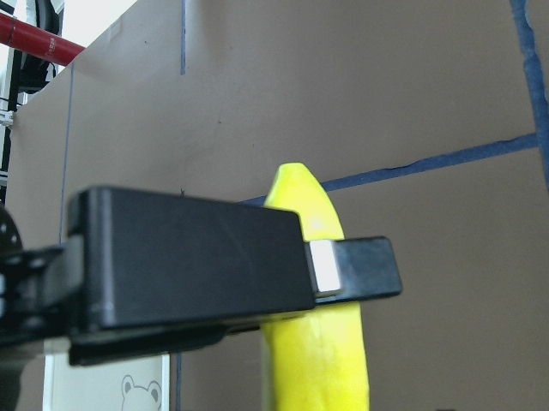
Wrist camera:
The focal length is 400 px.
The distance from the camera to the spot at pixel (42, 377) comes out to 74.1 cm.
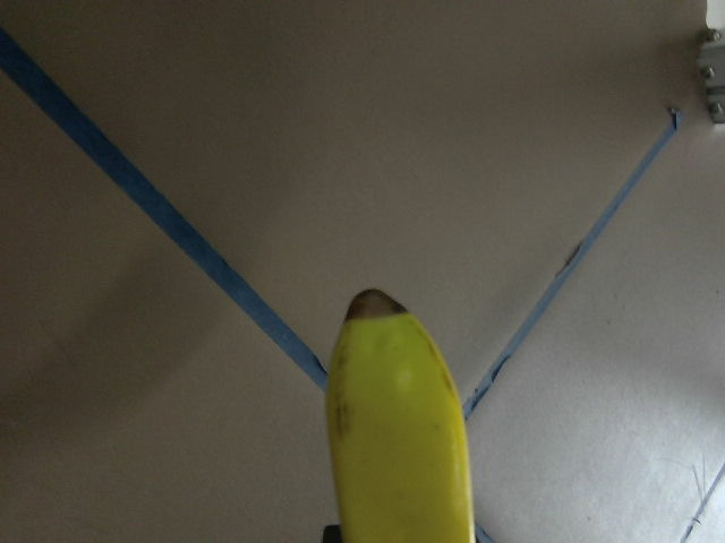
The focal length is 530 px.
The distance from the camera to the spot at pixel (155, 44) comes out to 21.1 cm.
